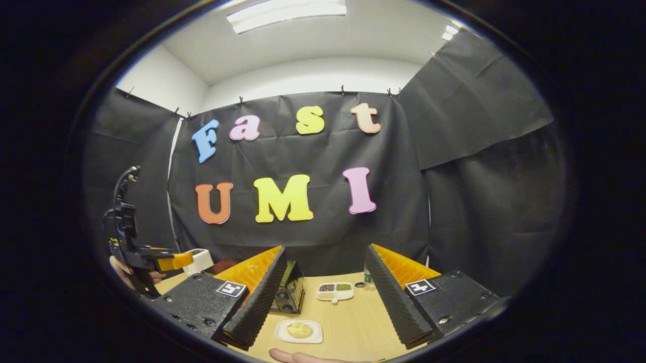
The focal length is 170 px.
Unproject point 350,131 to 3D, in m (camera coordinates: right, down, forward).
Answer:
(0.175, -0.403, 1.025)

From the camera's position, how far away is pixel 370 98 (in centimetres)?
110.2

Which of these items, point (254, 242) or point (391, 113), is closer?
point (254, 242)

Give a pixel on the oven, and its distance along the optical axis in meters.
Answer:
(288,295), 0.392 meters

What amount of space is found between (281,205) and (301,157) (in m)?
0.36

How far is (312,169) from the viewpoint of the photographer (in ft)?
3.24

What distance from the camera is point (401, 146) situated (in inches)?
38.91

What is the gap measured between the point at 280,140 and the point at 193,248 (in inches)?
44.08

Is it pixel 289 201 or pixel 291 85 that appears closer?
pixel 289 201

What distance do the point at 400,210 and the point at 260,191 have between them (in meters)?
0.86

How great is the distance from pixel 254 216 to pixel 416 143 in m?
1.17

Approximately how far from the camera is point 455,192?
0.63 metres

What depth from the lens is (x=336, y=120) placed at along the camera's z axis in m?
1.06

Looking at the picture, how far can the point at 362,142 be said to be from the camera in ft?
3.34

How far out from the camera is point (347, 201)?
92.1 cm

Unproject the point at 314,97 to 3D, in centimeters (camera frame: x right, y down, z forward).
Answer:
(-7.1, -77.3, 109.6)

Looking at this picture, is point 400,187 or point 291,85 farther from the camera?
point 291,85

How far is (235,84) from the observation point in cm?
165.3

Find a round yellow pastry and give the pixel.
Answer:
(299, 330)

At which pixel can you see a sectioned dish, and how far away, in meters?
(334, 291), 0.565 meters
